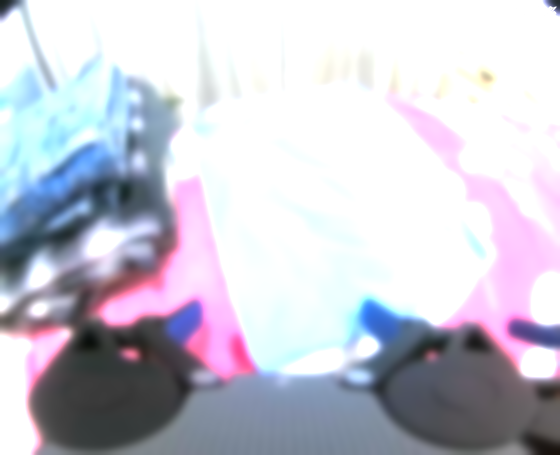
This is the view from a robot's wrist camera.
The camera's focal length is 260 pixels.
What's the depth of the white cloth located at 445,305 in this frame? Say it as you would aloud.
seven inches
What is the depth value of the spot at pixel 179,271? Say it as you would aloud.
eight inches
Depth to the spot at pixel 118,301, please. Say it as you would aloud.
seven inches
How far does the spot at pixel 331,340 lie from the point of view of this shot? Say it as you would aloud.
six inches
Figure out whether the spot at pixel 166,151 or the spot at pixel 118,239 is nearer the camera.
the spot at pixel 118,239
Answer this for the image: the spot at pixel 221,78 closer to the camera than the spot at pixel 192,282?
nope
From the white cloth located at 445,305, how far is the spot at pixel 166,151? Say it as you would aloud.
twelve inches
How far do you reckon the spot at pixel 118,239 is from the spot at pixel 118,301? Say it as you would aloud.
three inches
